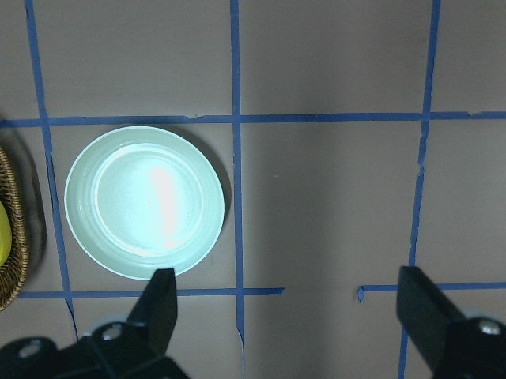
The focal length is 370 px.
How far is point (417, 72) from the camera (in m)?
0.456
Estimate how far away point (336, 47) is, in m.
0.447
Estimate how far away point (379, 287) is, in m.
0.523
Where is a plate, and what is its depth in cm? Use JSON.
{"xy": [145, 204], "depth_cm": 48.2}
